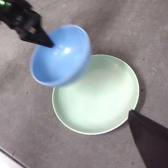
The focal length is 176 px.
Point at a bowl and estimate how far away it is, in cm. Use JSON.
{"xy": [60, 56], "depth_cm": 41.6}
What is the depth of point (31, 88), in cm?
50.2
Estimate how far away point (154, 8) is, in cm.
48.6
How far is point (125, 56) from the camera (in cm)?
44.3
